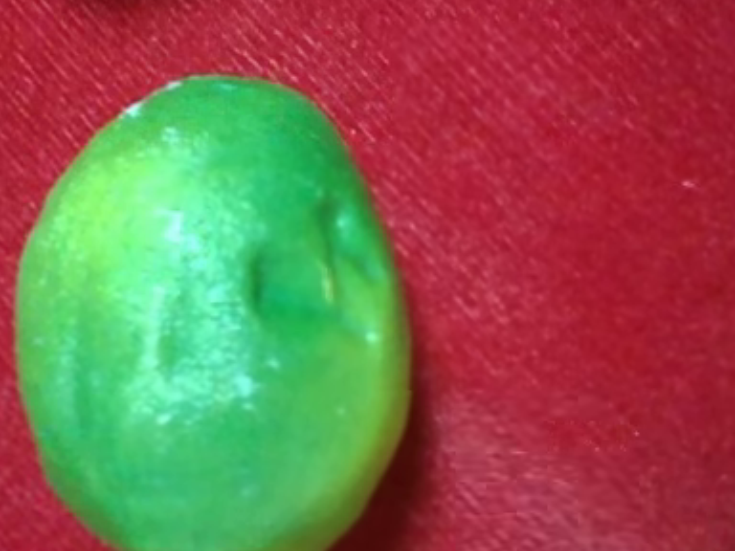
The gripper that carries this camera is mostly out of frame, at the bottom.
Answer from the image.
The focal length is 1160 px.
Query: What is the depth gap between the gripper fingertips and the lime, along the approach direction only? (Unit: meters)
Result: 0.047 m.
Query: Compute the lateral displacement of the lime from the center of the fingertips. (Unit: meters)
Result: Left: 0.010 m.
